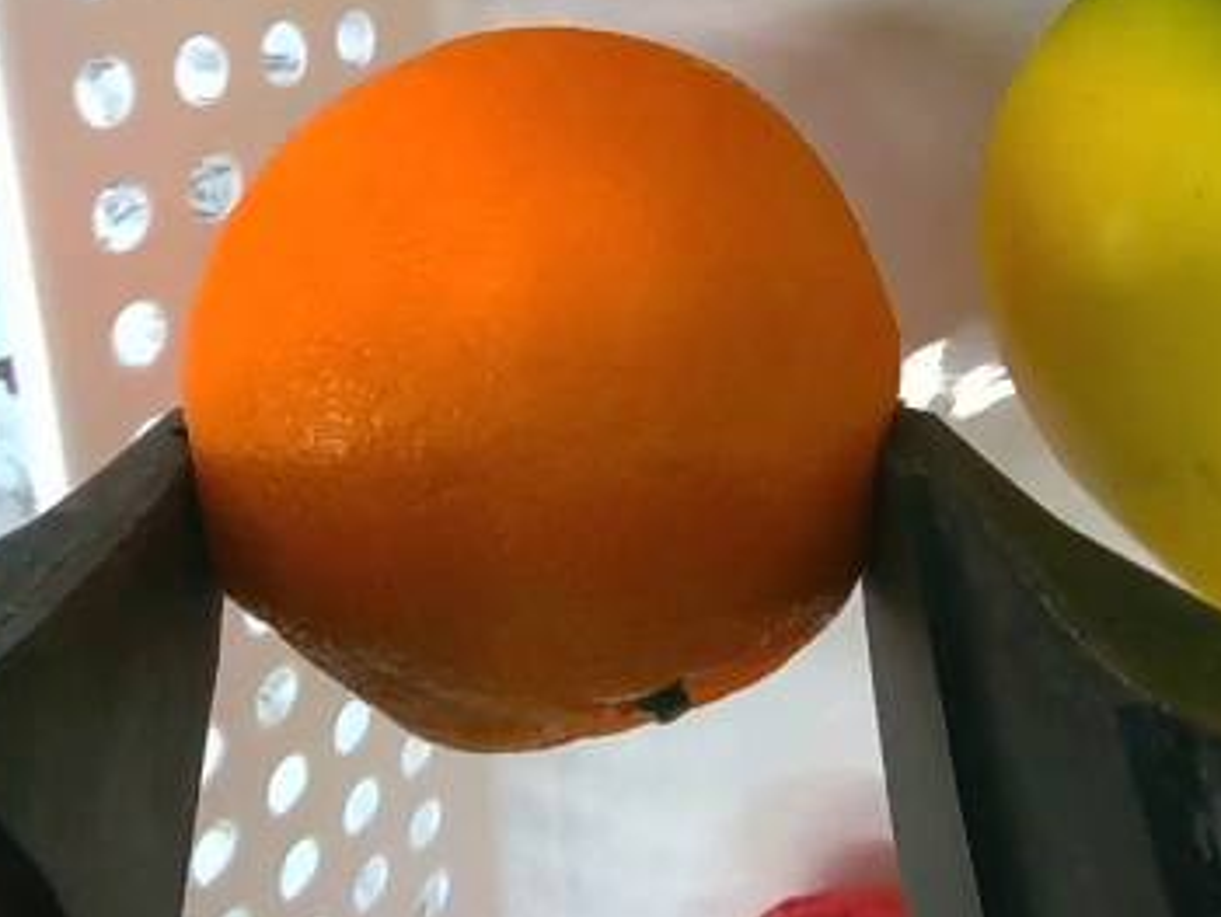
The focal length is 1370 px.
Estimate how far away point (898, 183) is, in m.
0.192
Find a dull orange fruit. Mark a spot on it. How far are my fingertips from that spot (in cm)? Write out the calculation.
Where the fingertips would meet: pixel (578, 444), depth ≈ 14.9 cm
Dull orange fruit: pixel (545, 339), depth ≈ 11.4 cm
Forward = object depth − fingertip depth = 11.4 − 14.9 = -3.5 cm
Right of the fingertips ≈ -0.1 cm
Down from the fingertips ≈ -1.3 cm
Straight-line distance = √(forward² + right² + down²) = √((-3.5)² + (-0.1)² + (-1.3)²) = 3.7 cm
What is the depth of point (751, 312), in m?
0.120
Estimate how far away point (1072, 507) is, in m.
0.194
